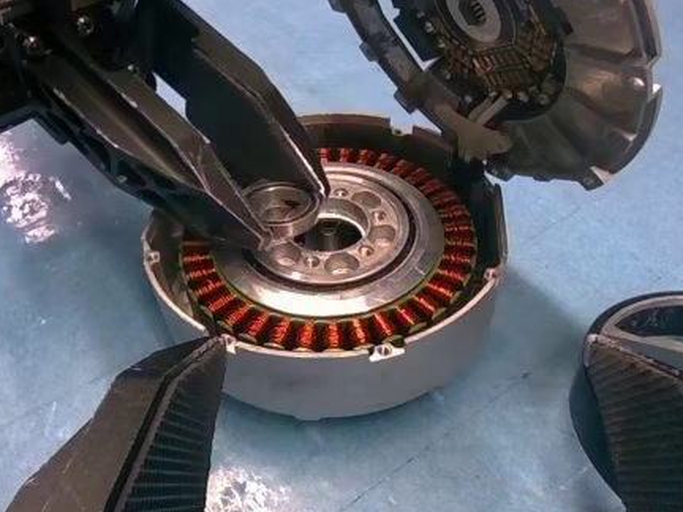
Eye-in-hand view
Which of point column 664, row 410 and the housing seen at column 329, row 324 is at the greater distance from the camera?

The housing seen at column 329, row 324.

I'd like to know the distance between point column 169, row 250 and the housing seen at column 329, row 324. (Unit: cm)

5.1 centimetres.

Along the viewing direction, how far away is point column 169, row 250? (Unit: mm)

169 millimetres.

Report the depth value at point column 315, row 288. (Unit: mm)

156 millimetres.

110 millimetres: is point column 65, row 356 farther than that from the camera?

Yes.

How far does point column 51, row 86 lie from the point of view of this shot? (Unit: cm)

15.3 centimetres.

